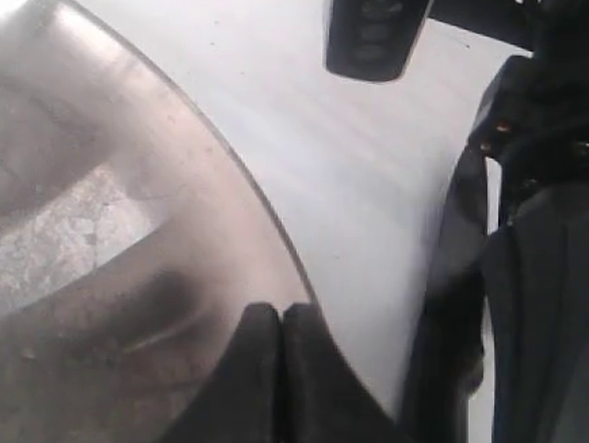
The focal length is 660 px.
**Question:** The spot at 286,314 is how far from the camera?
(1) 11.1 centimeters
(2) 2.8 centimeters
(3) 5.6 centimeters
(4) 22.0 centimeters
**Answer:** (1) 11.1 centimeters

**Question:** The spot at 402,174 is how far from the camera?
(1) 9.3 centimeters
(2) 24.8 centimeters
(3) 15.2 centimeters
(4) 40.4 centimeters
**Answer:** (2) 24.8 centimeters

**Question:** The spot at 580,56 is how far from the camera?
(1) 26.6 centimeters
(2) 15.0 centimeters
**Answer:** (2) 15.0 centimeters

